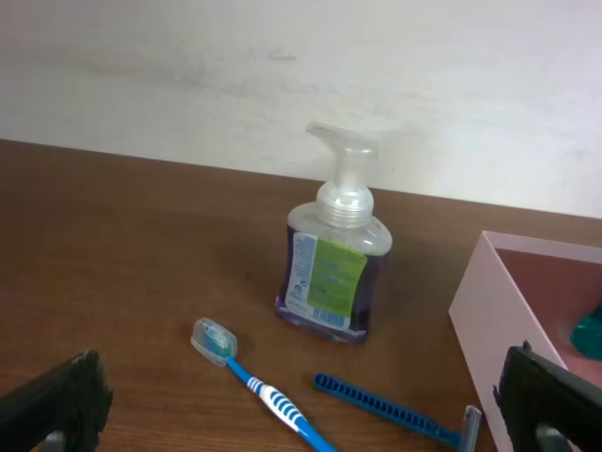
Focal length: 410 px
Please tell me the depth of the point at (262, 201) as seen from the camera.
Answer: 549mm.
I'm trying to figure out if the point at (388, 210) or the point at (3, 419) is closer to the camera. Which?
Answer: The point at (3, 419).
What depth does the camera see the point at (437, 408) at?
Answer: 294mm.
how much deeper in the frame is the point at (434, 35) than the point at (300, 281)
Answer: 202mm.
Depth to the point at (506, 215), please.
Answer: 608mm.
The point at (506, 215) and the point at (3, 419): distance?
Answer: 651mm.
